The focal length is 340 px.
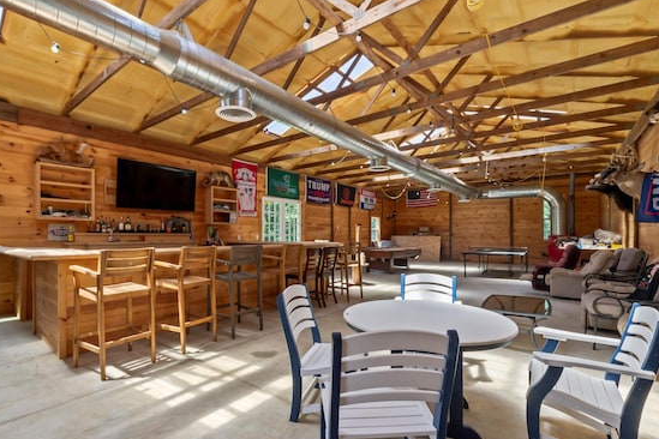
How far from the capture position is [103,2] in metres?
2.47

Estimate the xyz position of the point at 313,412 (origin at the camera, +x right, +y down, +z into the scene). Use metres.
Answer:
(-0.10, 1.19, 2.02)

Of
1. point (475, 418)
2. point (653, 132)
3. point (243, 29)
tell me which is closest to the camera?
point (475, 418)

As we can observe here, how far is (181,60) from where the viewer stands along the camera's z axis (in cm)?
294

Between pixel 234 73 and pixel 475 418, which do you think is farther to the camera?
pixel 234 73

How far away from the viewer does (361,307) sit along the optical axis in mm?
2206

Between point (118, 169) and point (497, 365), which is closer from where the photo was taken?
point (497, 365)

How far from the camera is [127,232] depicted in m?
5.57

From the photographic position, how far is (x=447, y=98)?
15.9 ft

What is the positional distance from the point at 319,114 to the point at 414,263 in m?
8.88

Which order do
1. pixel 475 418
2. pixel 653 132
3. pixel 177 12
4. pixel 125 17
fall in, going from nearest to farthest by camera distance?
pixel 475 418 < pixel 125 17 < pixel 177 12 < pixel 653 132

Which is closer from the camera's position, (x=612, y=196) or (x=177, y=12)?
(x=177, y=12)

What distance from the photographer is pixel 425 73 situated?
5.30 meters

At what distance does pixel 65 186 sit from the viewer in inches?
193

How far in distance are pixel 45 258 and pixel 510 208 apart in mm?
13037

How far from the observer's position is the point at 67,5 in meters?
2.26

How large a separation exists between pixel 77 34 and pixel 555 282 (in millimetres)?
7275

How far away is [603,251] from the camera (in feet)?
18.1

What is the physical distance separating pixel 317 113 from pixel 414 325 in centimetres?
338

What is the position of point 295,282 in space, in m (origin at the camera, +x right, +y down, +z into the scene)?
(-0.52, 0.96, 5.02)

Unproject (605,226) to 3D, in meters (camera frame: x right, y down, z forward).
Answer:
(8.07, 0.21, 10.24)

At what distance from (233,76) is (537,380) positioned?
11.3 ft

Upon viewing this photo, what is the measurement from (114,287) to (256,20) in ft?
12.2
